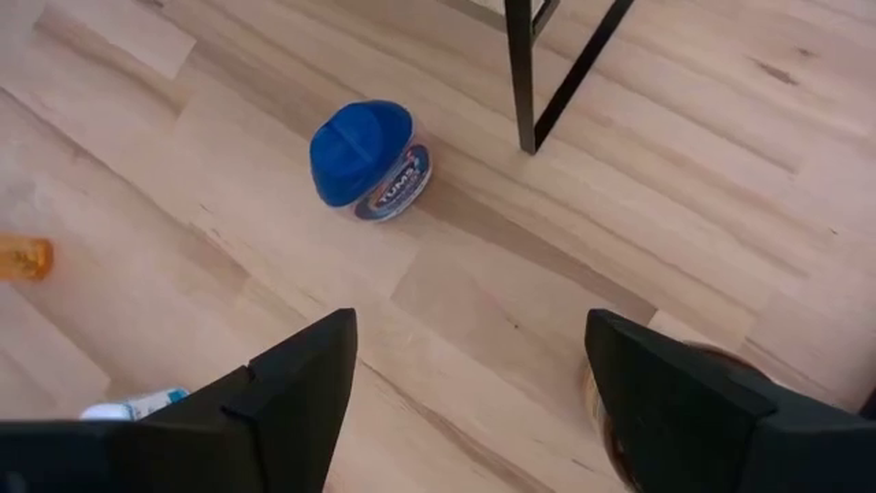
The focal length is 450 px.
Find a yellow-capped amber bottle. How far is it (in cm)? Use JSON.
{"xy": [25, 252], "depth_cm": 37.1}
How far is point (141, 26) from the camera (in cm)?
39.6
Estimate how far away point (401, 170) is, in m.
0.268
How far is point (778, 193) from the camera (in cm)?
27.2
